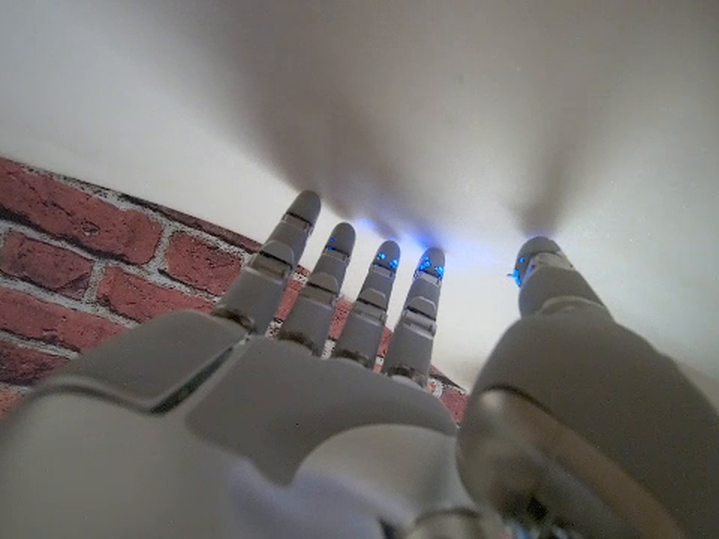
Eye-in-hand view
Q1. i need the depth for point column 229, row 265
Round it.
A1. Approximately 0.42 meters.

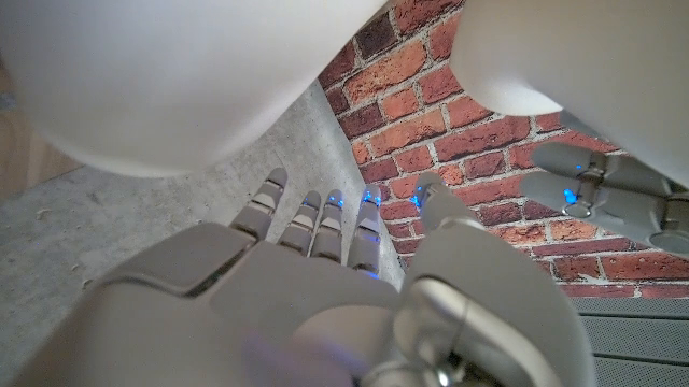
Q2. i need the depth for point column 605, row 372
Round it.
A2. Approximately 1.05 meters.

